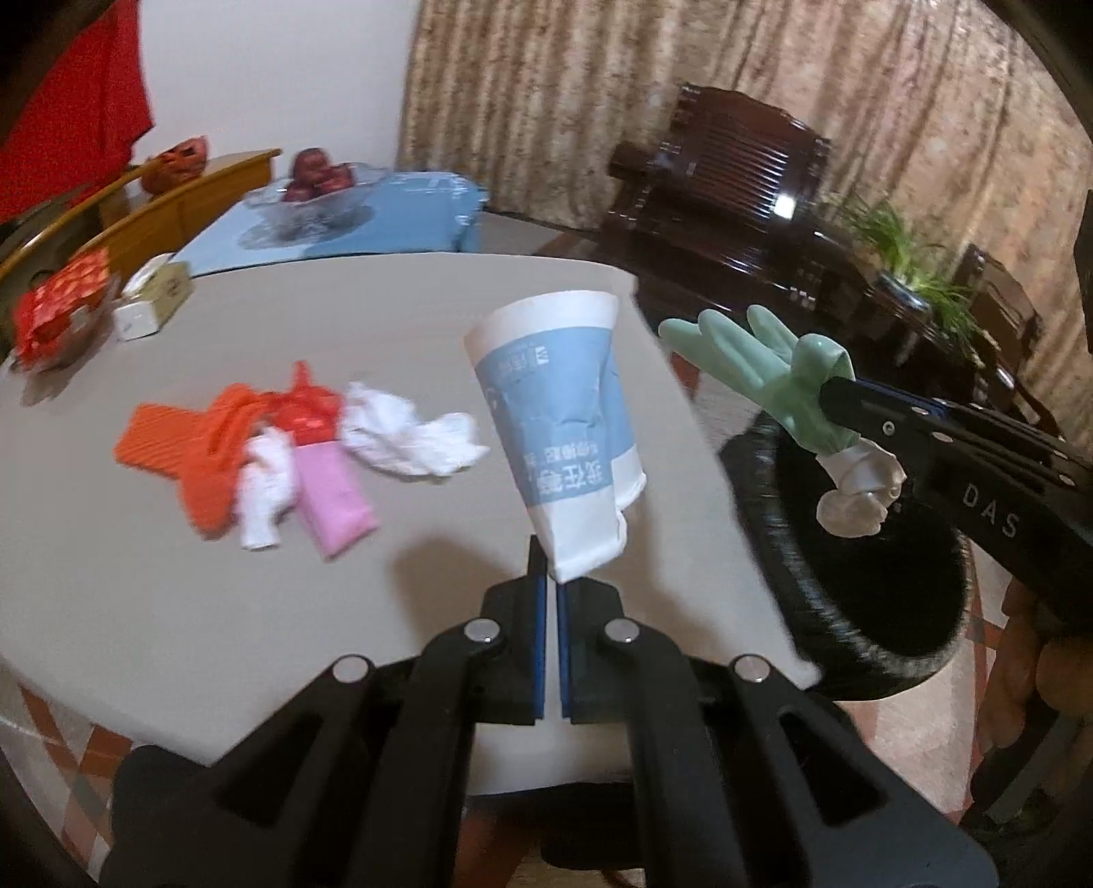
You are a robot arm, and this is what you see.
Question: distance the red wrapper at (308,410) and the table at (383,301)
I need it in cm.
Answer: 22.2 centimetres.

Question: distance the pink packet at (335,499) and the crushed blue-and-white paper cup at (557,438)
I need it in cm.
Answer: 20.4 centimetres.

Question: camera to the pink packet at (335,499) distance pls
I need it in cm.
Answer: 24.5 centimetres.

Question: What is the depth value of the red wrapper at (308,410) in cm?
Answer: 28.1 centimetres.

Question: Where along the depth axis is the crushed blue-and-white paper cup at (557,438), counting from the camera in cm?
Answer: 10.1 centimetres.

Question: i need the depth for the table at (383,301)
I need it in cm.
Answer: 44.8 centimetres.

